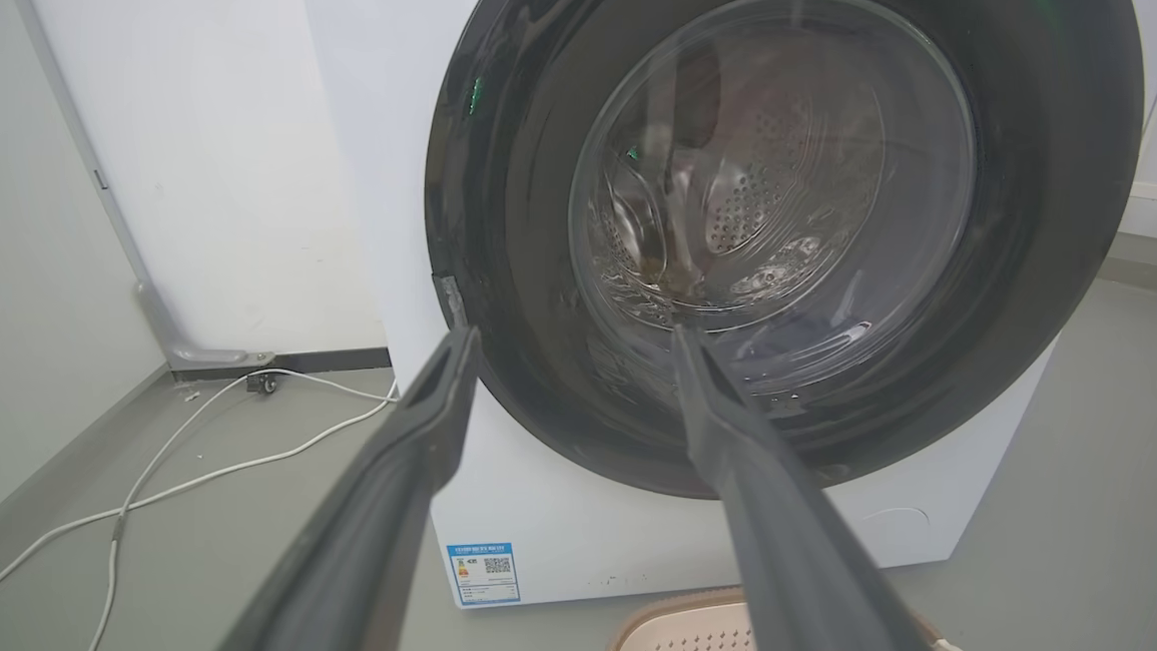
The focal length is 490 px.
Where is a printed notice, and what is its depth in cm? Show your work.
Location: (484, 570)
Endpoints: (454, 576), (515, 570)
Size in the image = sqrt((515 - 454)^2 + (576 - 570)^2) = 61 px
Physical size: about 7.0 cm
Depth = focal length * physical size / size in the image = 490 * 7.0 / 61 = 56.2 cm
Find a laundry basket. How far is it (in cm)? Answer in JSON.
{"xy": [684, 642], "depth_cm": 47.2}
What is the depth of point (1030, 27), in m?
0.289
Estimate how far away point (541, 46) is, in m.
0.293
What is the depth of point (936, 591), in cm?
59.2
